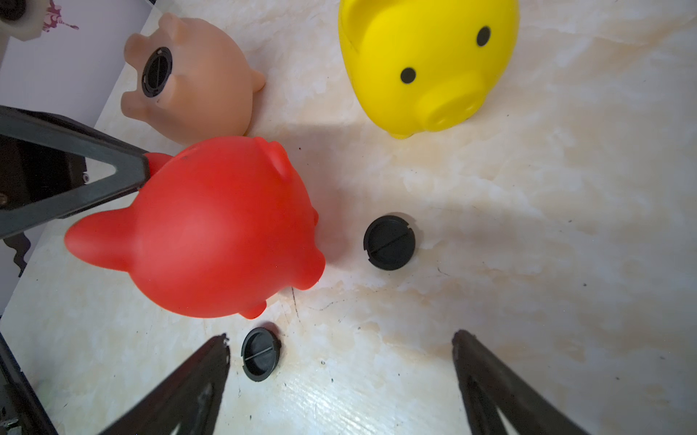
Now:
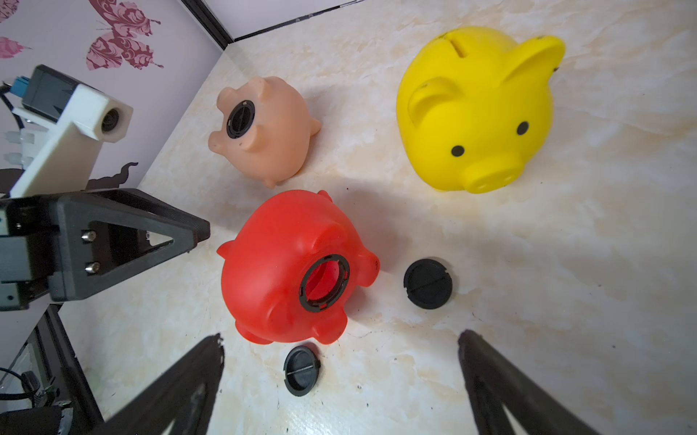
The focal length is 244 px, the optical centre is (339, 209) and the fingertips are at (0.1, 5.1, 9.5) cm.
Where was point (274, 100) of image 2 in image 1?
[195, 43]
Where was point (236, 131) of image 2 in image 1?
[153, 87]
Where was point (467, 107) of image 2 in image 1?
[414, 13]
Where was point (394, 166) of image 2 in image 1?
[349, 116]
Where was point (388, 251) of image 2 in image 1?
[347, 211]
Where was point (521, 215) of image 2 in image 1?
[486, 154]
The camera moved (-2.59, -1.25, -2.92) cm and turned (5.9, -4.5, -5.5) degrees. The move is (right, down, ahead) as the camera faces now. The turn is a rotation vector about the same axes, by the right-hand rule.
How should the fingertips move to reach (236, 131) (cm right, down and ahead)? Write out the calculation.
Match in image 1: (153, 87)
Lens distortion: small
Without the rotation = (153, 87) rotated by (-5.9, 4.5, 5.5) degrees = (199, 108)
Parallax in x = 199 − 236 = -37 px
Pixels from centre = 199 − 339 = -140 px
Depth = (focal length × move right − pixels from centre × move ahead) / parallax = (244 × (-2.59) − (-140) × (-2.92)) / (-37) = (-631.96 − 408.8) / (-37) = -1040.76 / (-37) = 28.1 cm
Right of the camera ≈ -11.9 cm
Down from the camera ≈ -8.4 cm
From the fingertips = (right, down, depth) − fingertips = (-11.9, -8.4, 28.1) − (0.1, 5.1, 9.5) = (-12.0, -13.5, 18.6) cm
Between the fingers? no
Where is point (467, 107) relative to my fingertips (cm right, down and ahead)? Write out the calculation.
Match in image 1: (414, 13)
Lens distortion: small
Without the rotation = (414, 13) rotated by (-5.9, 4.5, 5.5) degrees = (446, 55)
Parallax in y = 55 − 107 = -52 px
Pixels from centre = 55 − 209 = -154 px
Depth = (focal length × move down − pixels from centre × move ahead) / parallax = (244 × (-1.25) − (-154) × (-2.92)) / (-52) = (-305 − 449.68) / (-52) = -754.68 / (-52) = 14.5 cm
Right of the camera ≈ 7.6 cm
Down from the camera ≈ -5.6 cm
From the fingertips = (right, down, depth) − fingertips = (7.6, -5.6, 14.5) − (0.1, 5.1, 9.5) = (7.5, -10.7, 5.0) cm
Between the fingers? no
